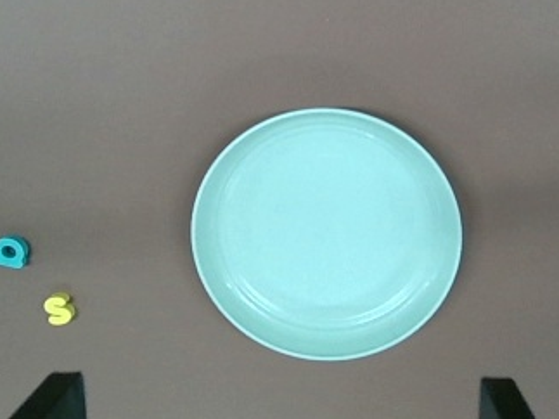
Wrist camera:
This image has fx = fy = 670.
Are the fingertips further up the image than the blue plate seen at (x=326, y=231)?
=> No.
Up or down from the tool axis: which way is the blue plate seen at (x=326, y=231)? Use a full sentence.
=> For pointing at the blue plate seen at (x=326, y=231), the required vertical shift in the gripper frame is down.
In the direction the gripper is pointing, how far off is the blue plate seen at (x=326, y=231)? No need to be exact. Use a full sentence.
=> The axial distance from the jaws to the blue plate seen at (x=326, y=231) is 35 cm.
